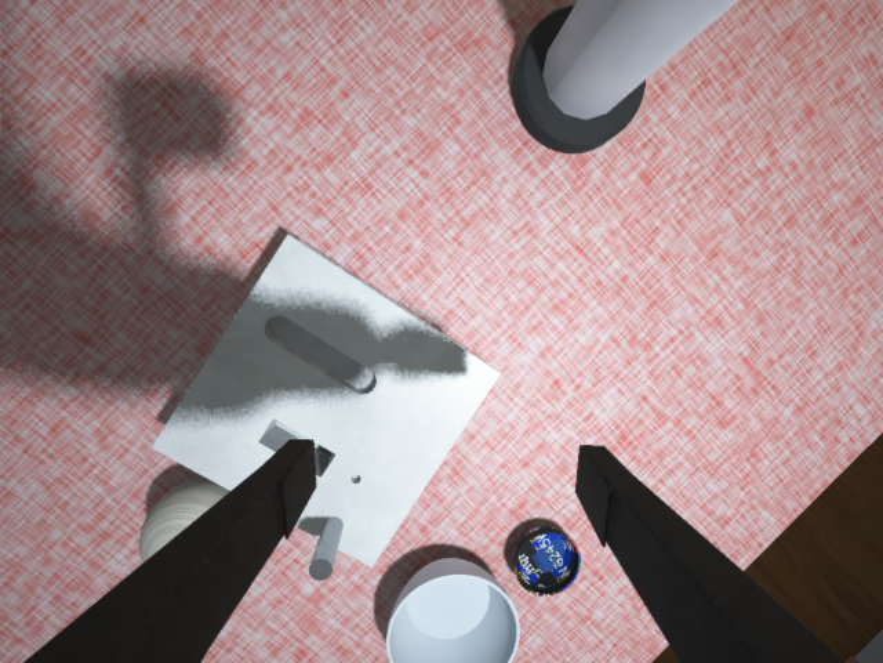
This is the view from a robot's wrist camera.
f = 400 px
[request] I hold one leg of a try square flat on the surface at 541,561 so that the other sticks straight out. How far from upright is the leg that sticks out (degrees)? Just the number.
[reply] 0
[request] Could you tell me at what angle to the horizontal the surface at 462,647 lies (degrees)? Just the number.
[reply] 62
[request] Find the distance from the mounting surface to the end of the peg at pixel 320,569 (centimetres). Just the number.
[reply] 4.1
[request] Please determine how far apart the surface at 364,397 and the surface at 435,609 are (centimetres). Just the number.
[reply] 19.0
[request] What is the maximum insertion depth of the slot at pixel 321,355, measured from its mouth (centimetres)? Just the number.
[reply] 1.0
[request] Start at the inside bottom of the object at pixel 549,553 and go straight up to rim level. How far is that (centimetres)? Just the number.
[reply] 1.5
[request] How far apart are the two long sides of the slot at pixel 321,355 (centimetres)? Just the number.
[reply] 1.7
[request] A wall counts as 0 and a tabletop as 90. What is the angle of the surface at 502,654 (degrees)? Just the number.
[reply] 12
